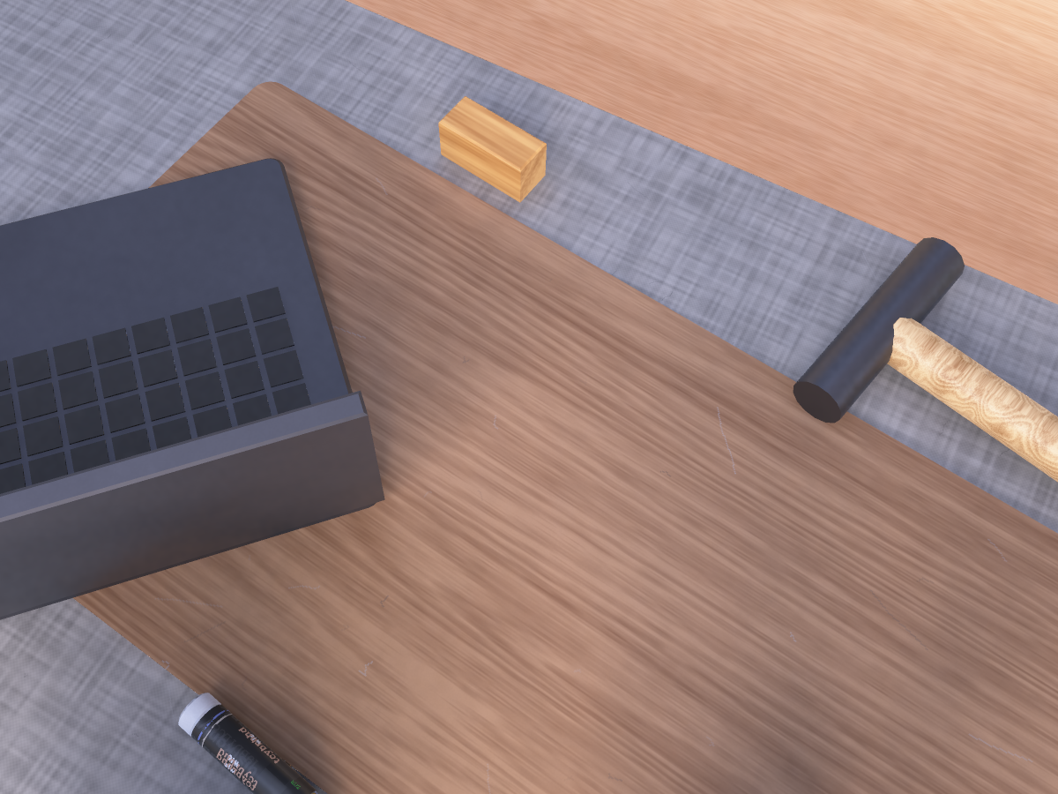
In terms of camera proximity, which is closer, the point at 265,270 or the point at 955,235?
the point at 265,270

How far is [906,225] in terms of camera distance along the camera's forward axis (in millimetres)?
1058

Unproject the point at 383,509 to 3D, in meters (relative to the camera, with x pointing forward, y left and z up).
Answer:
(0.531, 0.067, -0.052)

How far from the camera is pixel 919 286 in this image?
22.03 inches

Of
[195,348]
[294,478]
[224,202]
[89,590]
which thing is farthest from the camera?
[224,202]

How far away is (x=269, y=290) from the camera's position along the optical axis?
569 millimetres

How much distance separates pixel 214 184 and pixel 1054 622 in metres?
0.461

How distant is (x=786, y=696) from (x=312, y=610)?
211 mm

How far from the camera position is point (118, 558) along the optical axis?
450 mm

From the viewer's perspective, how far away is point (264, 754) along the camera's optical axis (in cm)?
46.5

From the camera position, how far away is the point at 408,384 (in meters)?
0.561

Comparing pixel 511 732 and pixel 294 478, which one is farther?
pixel 511 732

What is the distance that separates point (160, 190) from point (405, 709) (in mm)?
299

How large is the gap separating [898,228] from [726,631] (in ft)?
2.193

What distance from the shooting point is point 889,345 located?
1.800 feet

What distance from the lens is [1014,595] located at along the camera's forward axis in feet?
1.695

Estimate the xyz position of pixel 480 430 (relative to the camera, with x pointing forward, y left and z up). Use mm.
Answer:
(550, 23, -16)

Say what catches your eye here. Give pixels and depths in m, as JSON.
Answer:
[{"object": "block", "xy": [493, 148], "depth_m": 0.595}]
